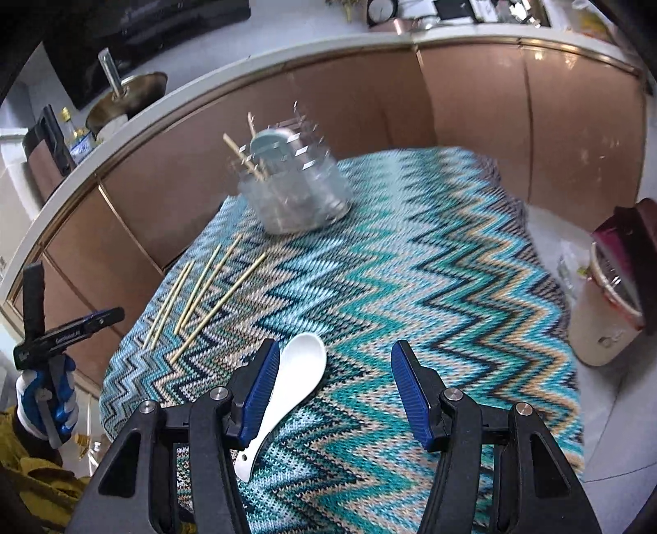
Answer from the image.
Q1. From the camera, how far is the point at (414, 417)?
A. 8.0 centimetres B. 12.8 centimetres C. 5.0 centimetres
A1. A

Q2. The holder at (296, 193) to the cloth at (452, 288), how far?
A. 21.4 centimetres B. 6.3 centimetres C. 11.6 centimetres
A2. A

Q3. Distance from the white ceramic soup spoon at (296, 378) to the point at (296, 141)?
A. 37.0 centimetres B. 56.6 centimetres C. 15.8 centimetres D. 24.2 centimetres
A3. D

Q4. Relative to the camera, is the cloth at (452, 288) farther off than the point at (149, 362)?
A. Yes B. No
A4. B

Q5. Compare the white ceramic soup spoon at (296, 378) with the holder at (296, 193): which one is closer to the camera?
A. the holder B. the white ceramic soup spoon
A5. B

Q6. Is the gap between the camera and the point at (437, 369) smaller than 9.1 centimetres?
A. No B. Yes
A6. A

Q7. Estimate the true distance between the point at (149, 362) and the point at (414, 417).
A. 62.7 centimetres B. 111.9 centimetres C. 199.8 centimetres D. 35.1 centimetres
A7. D

